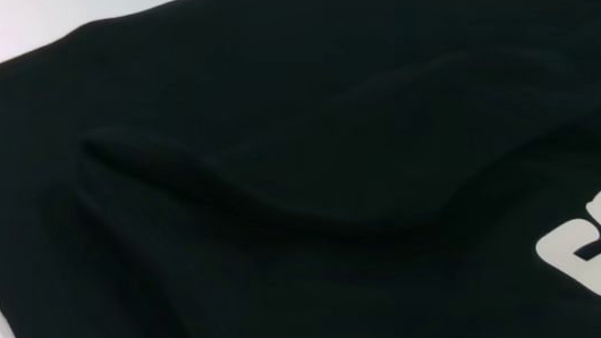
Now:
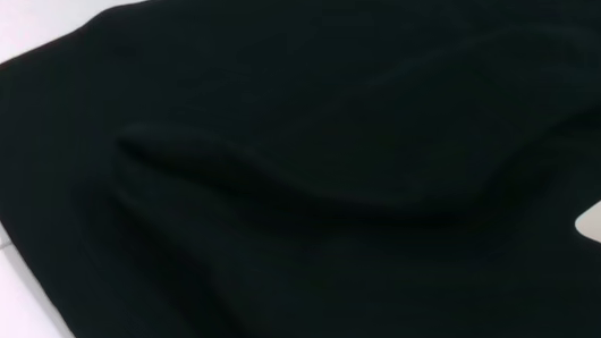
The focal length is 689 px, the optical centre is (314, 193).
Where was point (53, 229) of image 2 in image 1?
[16, 240]
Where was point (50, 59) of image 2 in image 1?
[29, 68]
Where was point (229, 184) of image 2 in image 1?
[201, 199]
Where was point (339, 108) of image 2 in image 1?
[319, 126]
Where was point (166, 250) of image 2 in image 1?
[130, 265]
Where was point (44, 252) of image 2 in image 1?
[4, 263]
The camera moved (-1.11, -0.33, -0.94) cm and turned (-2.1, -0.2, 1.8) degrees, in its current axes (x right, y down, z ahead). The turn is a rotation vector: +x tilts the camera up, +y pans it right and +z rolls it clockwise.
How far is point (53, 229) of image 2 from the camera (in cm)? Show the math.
In image 1: (16, 240)
Lens distortion: small
Without the rotation = (16, 240) rotated by (2.1, 0.2, -1.8) degrees = (21, 224)
Parallax in x = 21 - 53 = -32 px
Pixels from centre = 21 - 314 = -293 px
Depth = (focal length × move right - pixels from centre × move ahead) / parallax = (689 × (-1.11) - (-293) × (-0.94)) / (-32) = (-764.79 - 275.42) / (-32) = -1040.21 / (-32) = 32.5 cm
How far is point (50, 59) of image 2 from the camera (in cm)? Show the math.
In image 1: (29, 68)
Lens distortion: small
Without the rotation = (29, 68) rotated by (2.1, 0.2, -1.8) degrees = (26, 51)
Parallax in x = 26 - 50 = -24 px
Pixels from centre = 26 - 314 = -288 px
Depth = (focal length × move right - pixels from centre × move ahead) / parallax = (689 × (-1.11) - (-288) × (-0.94)) / (-24) = (-764.79 - 270.72) / (-24) = -1035.51 / (-24) = 43.1 cm
